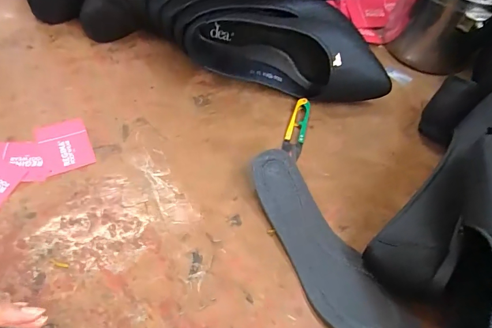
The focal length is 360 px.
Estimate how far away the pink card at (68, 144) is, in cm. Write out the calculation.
Opposite edges: (39, 151), (88, 136)
Actual size parallel to the image plane ≈ 6.0 cm
Size in pixels = √((88 - 39)² + (151 - 136)²) = 51 px
Distance from the camera = focal length · actual size / size in pixels = 360 · 6.0 / 51 = 42.4 cm
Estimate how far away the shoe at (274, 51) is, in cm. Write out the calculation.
Opposite edges: (188, 26), (391, 88)
Actual size parallel to the image plane ≈ 27.3 cm
Size in pixels = √((391 - 188)² + (88 - 26)²) = 212 px
Distance from the camera = focal length · actual size / size in pixels = 360 · 27.3 / 212 = 46.4 cm
